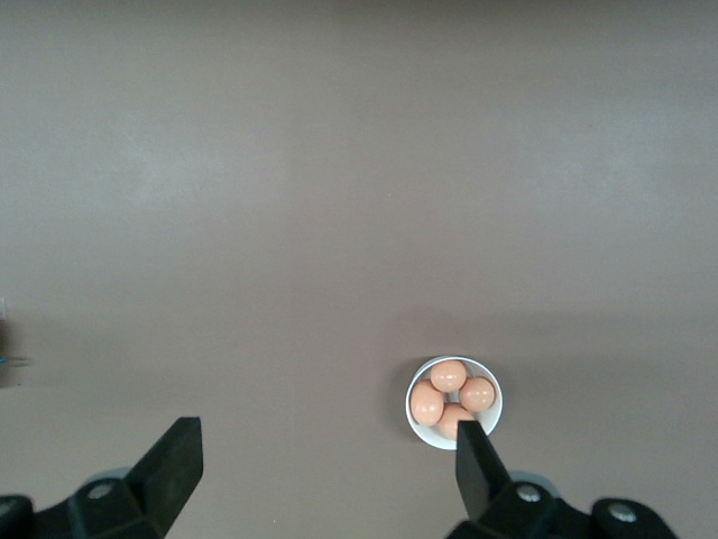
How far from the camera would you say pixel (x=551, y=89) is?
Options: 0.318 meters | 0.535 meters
0.535 meters
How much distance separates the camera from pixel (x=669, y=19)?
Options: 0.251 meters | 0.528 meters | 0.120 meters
0.528 meters
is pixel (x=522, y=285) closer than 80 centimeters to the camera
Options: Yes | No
Yes
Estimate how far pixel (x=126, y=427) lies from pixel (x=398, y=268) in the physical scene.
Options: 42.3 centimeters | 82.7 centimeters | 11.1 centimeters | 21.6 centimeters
42.3 centimeters
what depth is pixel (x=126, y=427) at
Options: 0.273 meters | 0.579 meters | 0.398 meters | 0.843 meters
0.579 meters
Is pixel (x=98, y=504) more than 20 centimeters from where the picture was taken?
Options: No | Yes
No
